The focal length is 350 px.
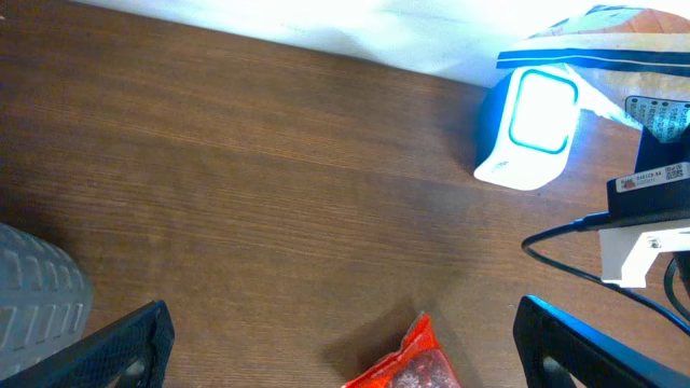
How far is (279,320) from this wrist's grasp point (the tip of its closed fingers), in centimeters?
28.1

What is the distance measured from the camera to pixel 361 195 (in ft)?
1.326

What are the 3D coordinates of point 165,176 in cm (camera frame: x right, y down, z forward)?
(-19.1, -2.0, 36.8)

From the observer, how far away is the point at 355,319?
1.200 feet

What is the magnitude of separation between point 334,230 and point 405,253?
0.085 metres

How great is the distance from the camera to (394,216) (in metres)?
0.405

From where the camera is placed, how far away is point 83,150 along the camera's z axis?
14.14 inches

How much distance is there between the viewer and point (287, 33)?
1.398 feet

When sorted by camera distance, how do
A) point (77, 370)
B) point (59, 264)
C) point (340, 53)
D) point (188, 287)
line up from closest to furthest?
1. point (77, 370)
2. point (59, 264)
3. point (188, 287)
4. point (340, 53)

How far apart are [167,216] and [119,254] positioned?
5.7cm

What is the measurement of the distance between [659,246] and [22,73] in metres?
0.557

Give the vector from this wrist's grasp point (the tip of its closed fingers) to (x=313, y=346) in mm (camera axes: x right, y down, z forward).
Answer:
(-33, 119, 256)

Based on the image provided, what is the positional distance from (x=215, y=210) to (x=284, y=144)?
0.105 meters

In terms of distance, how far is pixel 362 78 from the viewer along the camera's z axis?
44.7 cm

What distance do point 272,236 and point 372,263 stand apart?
0.113 meters

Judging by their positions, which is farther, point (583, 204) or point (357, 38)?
point (583, 204)

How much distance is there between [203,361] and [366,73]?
0.372 meters

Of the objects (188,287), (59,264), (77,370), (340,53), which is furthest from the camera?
(340,53)

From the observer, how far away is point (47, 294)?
245mm

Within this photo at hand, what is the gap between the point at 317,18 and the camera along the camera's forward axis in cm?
39.9

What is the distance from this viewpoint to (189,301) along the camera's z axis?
0.340 metres

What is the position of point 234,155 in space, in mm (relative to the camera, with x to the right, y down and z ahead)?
(-124, -44, 388)

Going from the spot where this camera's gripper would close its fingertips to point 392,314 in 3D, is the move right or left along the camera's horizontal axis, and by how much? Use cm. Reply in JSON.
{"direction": "right", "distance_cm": 5.1}

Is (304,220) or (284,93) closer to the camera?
(304,220)

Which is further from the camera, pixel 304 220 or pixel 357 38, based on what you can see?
pixel 357 38

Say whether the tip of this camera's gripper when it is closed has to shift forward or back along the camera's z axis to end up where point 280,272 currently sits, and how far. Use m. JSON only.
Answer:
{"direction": "forward", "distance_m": 0.269}

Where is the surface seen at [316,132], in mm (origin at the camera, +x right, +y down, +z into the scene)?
(-36, -74, 415)
